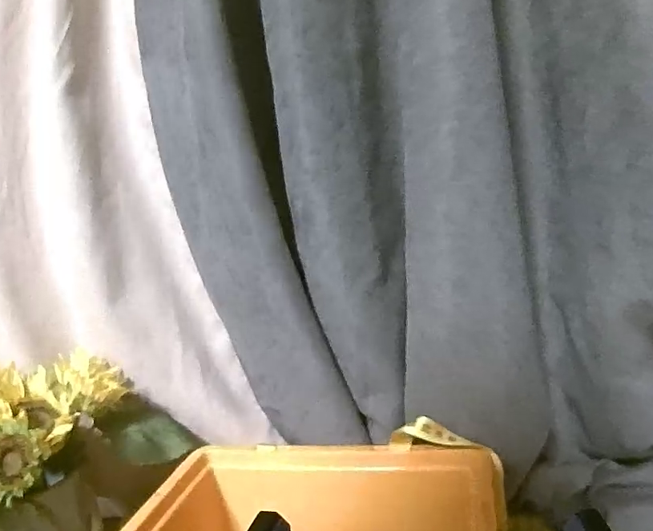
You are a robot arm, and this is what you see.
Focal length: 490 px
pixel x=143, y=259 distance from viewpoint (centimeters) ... 52.2
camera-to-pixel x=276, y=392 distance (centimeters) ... 46.7
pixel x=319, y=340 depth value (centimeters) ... 43.6
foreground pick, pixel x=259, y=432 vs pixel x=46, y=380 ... pixel x=46, y=380
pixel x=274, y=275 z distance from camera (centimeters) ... 42.3
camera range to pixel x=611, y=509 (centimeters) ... 36.5
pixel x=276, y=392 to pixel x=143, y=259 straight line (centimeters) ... 21.2
